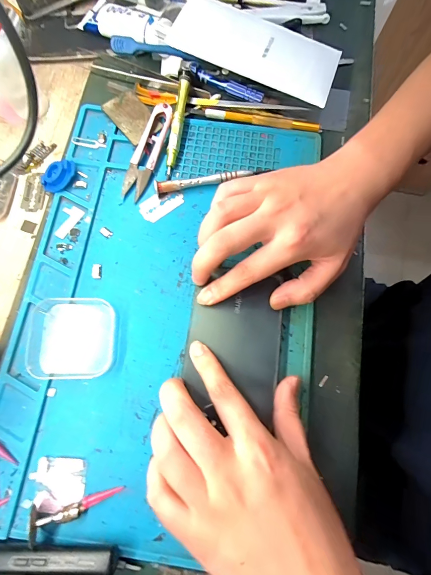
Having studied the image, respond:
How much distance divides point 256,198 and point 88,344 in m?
0.18

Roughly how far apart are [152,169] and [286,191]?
0.443 ft

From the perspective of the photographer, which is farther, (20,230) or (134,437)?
(20,230)

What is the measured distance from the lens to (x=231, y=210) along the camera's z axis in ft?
0.67

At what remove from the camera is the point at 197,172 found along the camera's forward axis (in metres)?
0.28

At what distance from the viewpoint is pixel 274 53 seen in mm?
315

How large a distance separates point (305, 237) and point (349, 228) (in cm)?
3.9

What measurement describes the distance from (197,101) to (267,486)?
33.7 cm

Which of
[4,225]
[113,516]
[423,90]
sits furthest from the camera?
[4,225]

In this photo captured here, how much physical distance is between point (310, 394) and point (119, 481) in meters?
0.16

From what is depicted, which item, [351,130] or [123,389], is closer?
[123,389]

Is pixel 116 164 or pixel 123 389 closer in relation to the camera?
pixel 123 389

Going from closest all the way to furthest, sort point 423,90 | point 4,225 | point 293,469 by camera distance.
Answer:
point 293,469 < point 423,90 < point 4,225

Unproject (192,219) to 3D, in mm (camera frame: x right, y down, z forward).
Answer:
(-22, -64, 266)

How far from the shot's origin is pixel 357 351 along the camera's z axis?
0.24m

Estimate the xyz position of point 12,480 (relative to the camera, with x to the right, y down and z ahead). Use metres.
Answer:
(-0.152, 0.145, 0.213)

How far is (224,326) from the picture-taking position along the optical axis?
0.785 feet

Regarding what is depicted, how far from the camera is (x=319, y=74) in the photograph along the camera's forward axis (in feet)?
1.06

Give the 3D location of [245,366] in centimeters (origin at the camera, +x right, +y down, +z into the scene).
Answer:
(2.5, 6.5, 23.3)

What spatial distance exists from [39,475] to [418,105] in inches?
16.37

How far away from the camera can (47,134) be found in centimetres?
29.1

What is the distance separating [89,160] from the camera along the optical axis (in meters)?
0.28

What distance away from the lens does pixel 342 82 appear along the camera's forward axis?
0.30 m
